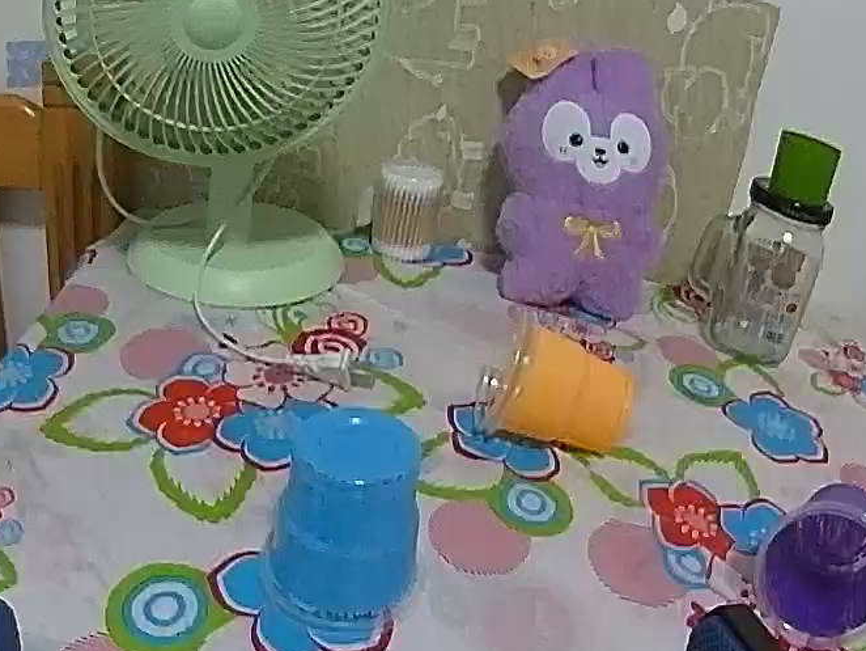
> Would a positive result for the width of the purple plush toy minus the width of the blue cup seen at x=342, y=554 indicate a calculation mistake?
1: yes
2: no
2: no
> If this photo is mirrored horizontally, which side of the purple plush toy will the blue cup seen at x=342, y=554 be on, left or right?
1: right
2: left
1: right
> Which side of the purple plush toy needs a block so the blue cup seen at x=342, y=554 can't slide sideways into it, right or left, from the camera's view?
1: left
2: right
1: left
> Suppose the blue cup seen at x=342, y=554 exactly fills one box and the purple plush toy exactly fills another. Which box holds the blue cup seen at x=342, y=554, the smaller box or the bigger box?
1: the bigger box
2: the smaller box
2: the smaller box
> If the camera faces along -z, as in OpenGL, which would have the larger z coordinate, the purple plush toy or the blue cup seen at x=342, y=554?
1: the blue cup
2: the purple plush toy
1: the blue cup
